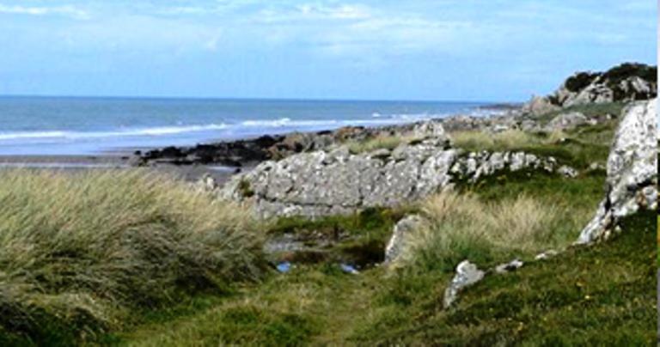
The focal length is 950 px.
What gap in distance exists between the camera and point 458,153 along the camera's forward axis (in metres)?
29.8

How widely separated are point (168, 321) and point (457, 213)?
8373 mm

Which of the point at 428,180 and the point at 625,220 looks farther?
the point at 428,180

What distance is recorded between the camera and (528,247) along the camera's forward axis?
16.5m

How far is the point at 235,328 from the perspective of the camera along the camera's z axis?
38.3 ft

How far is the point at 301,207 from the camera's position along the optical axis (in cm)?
2947

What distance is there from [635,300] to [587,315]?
470 millimetres

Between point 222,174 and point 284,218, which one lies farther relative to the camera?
point 222,174

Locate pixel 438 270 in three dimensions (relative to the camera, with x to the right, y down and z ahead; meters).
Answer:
(1.84, 1.65, 16.05)

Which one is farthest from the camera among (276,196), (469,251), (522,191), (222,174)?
(222,174)

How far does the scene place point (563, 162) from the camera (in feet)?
95.0

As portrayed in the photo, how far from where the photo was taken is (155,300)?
13.7m

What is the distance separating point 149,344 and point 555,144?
23.8 m

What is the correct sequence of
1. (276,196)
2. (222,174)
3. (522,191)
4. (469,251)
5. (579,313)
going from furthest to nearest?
(222,174)
(276,196)
(522,191)
(469,251)
(579,313)

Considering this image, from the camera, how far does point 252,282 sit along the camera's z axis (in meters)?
16.7

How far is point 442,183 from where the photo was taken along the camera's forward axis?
93.2 feet

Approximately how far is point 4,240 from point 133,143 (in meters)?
58.0

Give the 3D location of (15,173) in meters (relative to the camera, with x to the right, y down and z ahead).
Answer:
(-5.05, -0.01, 15.23)

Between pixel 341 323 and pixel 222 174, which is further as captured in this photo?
pixel 222 174

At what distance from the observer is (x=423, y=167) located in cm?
2939

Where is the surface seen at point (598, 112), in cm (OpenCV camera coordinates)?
(1663, -375, 5862)

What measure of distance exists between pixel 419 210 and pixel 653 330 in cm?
1738

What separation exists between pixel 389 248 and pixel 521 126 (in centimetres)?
3284
